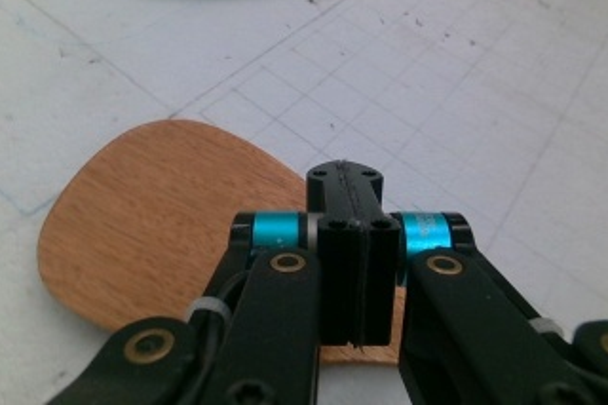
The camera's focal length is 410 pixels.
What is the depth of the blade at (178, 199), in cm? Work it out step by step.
True size ≈ 7.8 cm
Edges: (63, 301), (244, 141)
Size in the image = √((244 − 63)² + (301 − 141)²) = 242 px
Distance from the camera = focal length × true size / size in the image = 410 × 7.8 / 242 = 13.2 cm
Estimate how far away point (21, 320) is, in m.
0.12
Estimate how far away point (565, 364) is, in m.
0.05
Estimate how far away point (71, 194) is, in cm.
13.3
